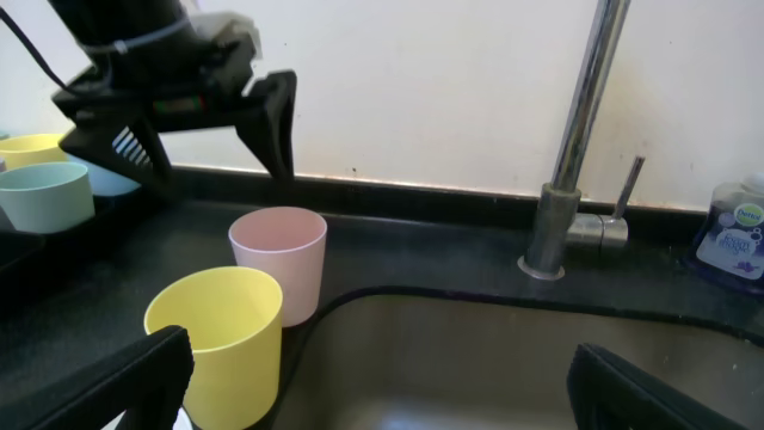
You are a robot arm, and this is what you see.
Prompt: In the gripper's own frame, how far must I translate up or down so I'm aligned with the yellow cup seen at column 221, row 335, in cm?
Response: 11.8cm down.

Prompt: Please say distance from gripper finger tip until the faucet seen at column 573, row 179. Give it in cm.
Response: 33.3cm.

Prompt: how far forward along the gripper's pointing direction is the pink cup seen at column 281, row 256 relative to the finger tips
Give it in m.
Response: 0.165m.

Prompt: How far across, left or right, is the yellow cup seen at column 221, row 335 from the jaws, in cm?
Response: 11.0cm left.

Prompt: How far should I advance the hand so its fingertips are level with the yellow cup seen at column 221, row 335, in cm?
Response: 12.4cm.

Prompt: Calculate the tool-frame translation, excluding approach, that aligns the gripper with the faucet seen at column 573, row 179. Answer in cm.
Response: 17.7cm right, 6.5cm down.

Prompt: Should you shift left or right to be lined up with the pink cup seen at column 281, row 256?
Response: Left.

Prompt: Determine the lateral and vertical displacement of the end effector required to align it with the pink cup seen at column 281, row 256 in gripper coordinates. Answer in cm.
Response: 7.5cm left, 8.1cm down.

